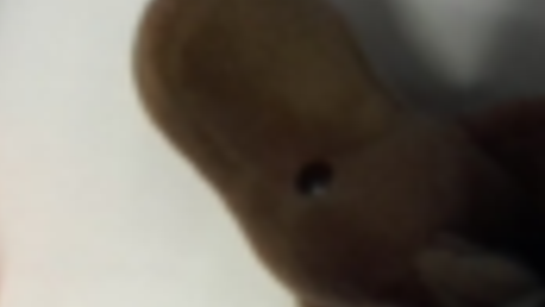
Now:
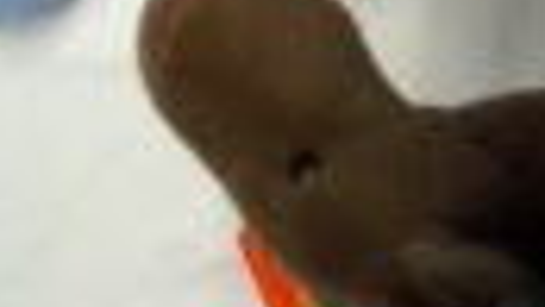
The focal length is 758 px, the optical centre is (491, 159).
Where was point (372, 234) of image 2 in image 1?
moved
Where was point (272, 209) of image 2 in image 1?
moved
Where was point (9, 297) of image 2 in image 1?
out of view
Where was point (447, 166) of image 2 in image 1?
moved
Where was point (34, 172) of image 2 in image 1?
out of view
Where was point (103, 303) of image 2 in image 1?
out of view
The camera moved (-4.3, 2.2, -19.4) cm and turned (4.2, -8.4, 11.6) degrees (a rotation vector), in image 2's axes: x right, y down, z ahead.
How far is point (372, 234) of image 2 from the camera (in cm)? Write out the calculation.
Match in image 1: it moved, so can't triangulate
Estimated depth ≈ 13.6 cm
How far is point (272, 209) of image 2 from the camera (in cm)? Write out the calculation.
Match in image 1: it moved, so can't triangulate
Estimated depth ≈ 13.9 cm
